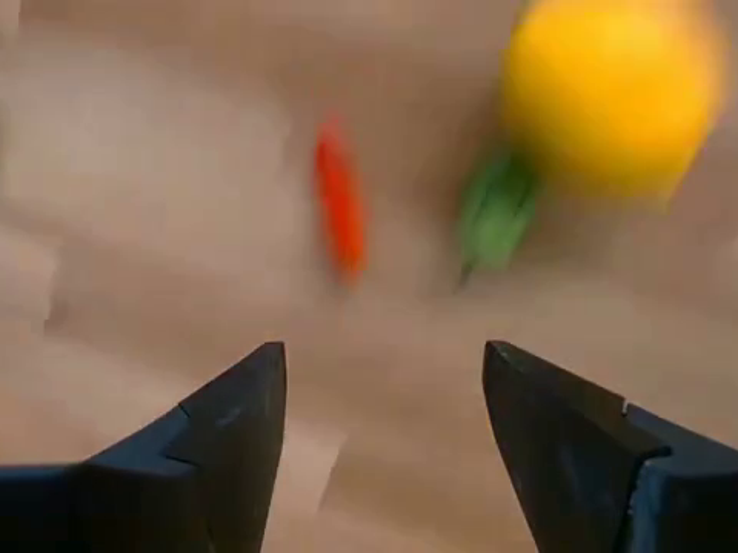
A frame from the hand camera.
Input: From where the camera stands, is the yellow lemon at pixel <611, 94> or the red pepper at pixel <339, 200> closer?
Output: The yellow lemon, I think.
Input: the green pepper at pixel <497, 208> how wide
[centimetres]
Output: Around 2.4 centimetres, I'd say.
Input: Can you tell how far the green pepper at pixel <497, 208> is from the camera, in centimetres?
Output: Estimated at 17.1 centimetres.
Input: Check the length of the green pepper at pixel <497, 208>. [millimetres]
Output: About 42 millimetres, I think.
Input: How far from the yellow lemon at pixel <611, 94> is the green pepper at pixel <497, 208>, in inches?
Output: Roughly 2.0 inches.
